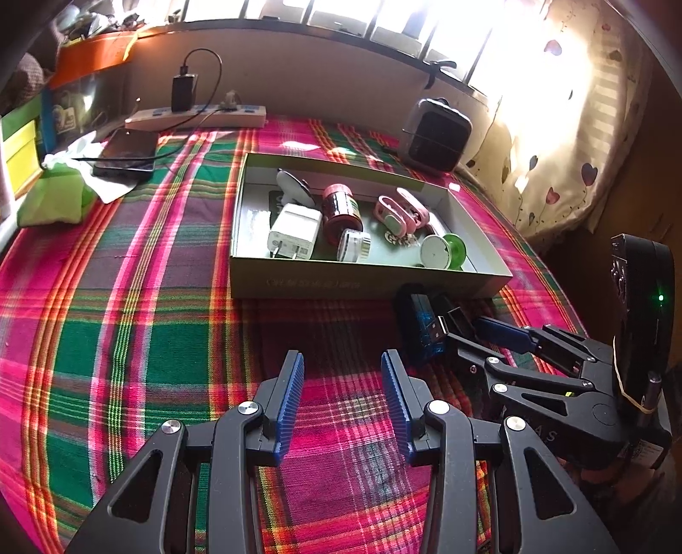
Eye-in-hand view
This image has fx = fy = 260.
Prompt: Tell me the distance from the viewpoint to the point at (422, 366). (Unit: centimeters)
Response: 16.4cm

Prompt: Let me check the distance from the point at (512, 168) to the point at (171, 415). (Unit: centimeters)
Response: 77.0cm

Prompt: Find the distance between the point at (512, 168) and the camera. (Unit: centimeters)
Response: 51.6cm

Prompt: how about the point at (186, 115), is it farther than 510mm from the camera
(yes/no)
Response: no

